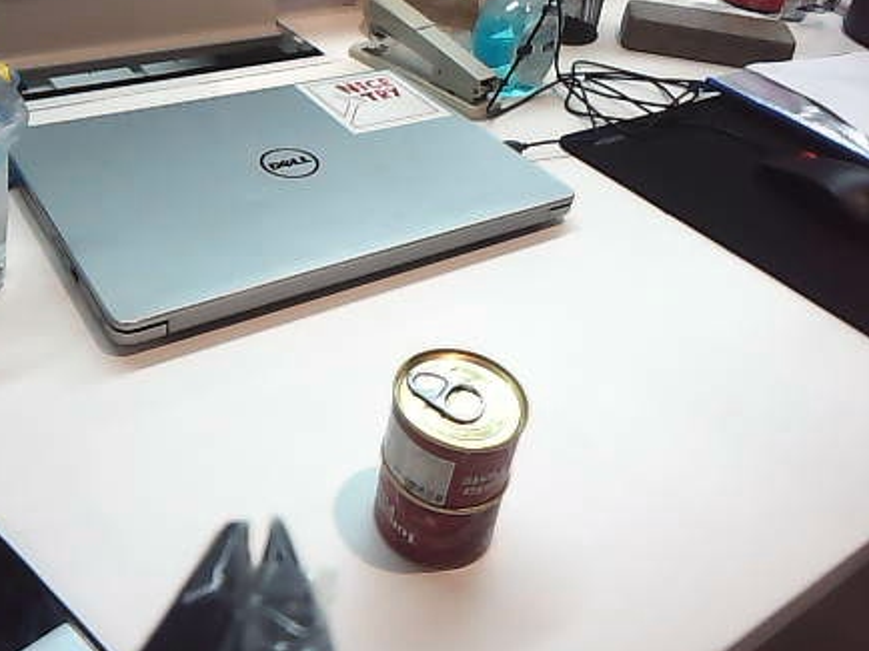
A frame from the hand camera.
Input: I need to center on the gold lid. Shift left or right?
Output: right
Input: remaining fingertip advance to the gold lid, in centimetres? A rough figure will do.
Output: about 22 cm
